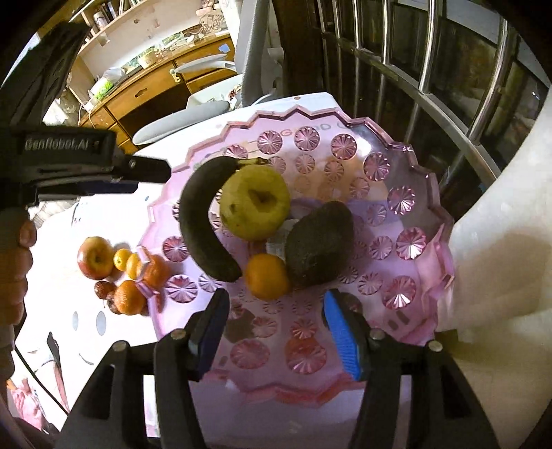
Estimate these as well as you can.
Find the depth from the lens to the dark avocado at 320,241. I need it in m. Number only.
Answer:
0.158
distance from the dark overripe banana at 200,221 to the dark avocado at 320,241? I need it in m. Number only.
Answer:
0.109
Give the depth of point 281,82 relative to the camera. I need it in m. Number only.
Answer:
0.511
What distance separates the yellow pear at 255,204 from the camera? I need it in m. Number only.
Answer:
0.182
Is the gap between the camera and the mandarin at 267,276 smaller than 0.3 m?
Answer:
Yes
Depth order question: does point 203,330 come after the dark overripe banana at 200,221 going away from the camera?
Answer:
No
